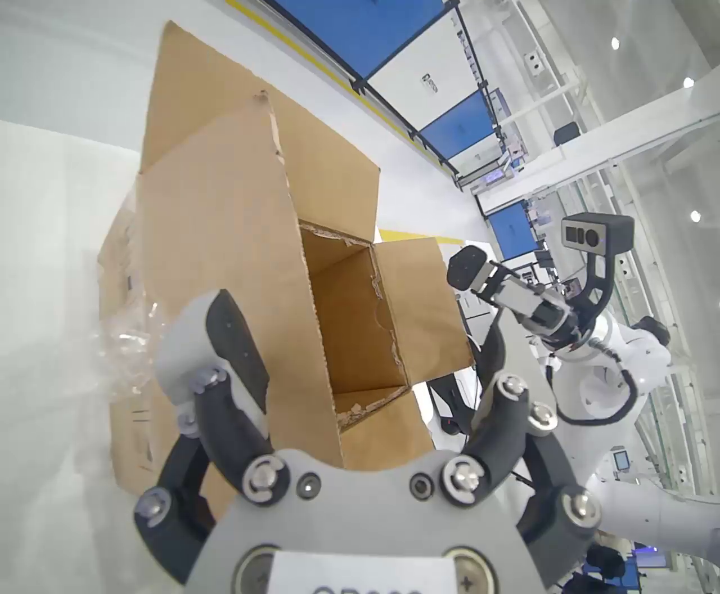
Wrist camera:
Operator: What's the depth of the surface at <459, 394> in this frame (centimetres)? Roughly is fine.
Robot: The surface at <459, 394> sits about 183 centimetres away.
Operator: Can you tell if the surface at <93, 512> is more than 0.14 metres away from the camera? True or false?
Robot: True
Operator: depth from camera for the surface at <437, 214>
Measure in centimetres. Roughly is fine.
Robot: 380 centimetres or so.
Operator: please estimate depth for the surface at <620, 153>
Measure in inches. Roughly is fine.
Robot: The depth is 205 inches.
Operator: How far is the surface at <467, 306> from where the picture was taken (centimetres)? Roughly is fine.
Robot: Its depth is about 322 centimetres.
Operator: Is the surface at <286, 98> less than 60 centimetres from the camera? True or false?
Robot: True
